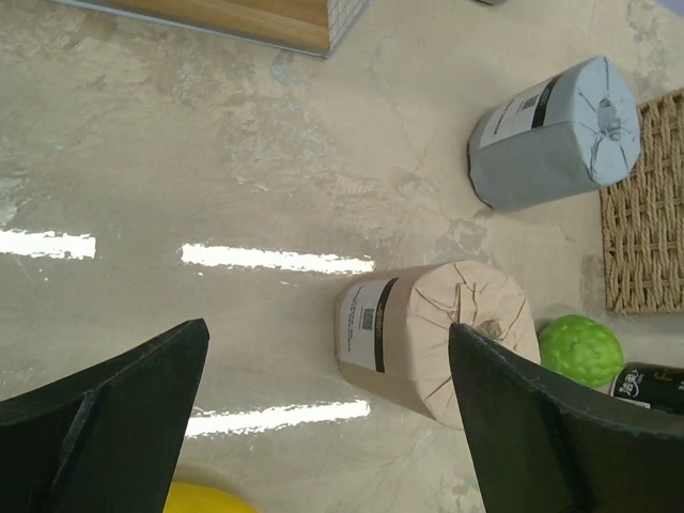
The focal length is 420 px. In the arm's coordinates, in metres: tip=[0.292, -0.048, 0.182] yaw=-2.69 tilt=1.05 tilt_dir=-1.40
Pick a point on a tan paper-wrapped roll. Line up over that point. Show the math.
Tan paper-wrapped roll: at (395, 315)
Spot straight below the gripper: (231, 324)
Error right in the picture ≈ 0.077 m
Error up in the picture ≈ 0.006 m
Picture right, in the arm's axes = (cos(yaw), sin(yaw)) = (cos(-2.69), sin(-2.69)) = (-0.900, -0.436)
Picture up, in the arm's axes = (-sin(yaw), cos(yaw)) = (0.436, -0.900)
Move = error right * picture right + error up * picture up = 0.077 * (-0.900, -0.436) + 0.006 * (0.436, -0.900) = (-0.067, -0.039) m
Goal = tip + move = (0.292, -0.048) + (-0.067, -0.039) = (0.225, -0.087) m
Distance to move = sqrt((-0.067)^2 + (-0.039)^2) = 0.078 m
Lined up before moving (within 0.02 m)? 0.078 >= 0.02, so no
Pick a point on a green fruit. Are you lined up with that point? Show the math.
Green fruit: at (578, 346)
Spot straight below the gripper: (231, 324)
Error right in the picture ≈ 0.313 m
Error up in the picture ≈ -0.022 m
Picture right, in the arm's axes = (cos(yaw), sin(yaw)) = (cos(-2.69), sin(-2.69)) = (-0.900, -0.436)
Picture up, in the arm's axes = (-sin(yaw), cos(yaw)) = (0.436, -0.900)
Move = error right * picture right + error up * picture up = 0.313 * (-0.900, -0.436) + (-0.022) * (0.436, -0.900) = (-0.291, -0.117) m
Goal = tip + move = (0.292, -0.048) + (-0.291, -0.117) = (0.001, -0.165) m
Distance to move = sqrt((-0.291)^2 + (-0.117)^2) = 0.314 m
Lined up (within 0.02 m)? 0.314 >= 0.02, so no
